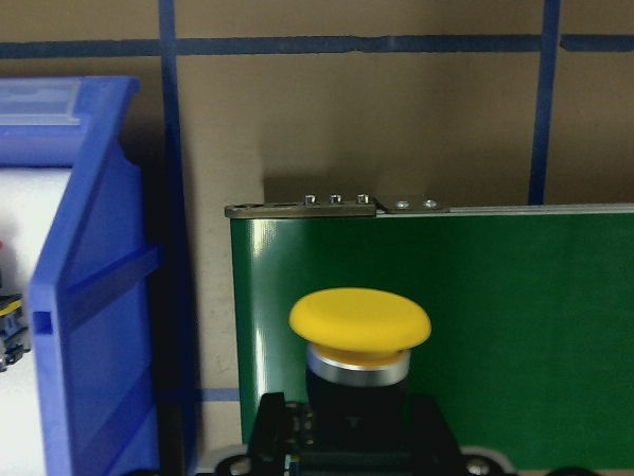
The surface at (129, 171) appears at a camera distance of 30.3 centimetres.
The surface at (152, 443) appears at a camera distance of 34.6 centimetres.
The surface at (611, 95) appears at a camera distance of 31.2 centimetres.
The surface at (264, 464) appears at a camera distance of 11.2 centimetres.
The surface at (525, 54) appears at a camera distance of 30.9 centimetres.
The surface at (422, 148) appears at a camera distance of 32.1 centimetres.
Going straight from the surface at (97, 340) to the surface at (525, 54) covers 30.1 centimetres.
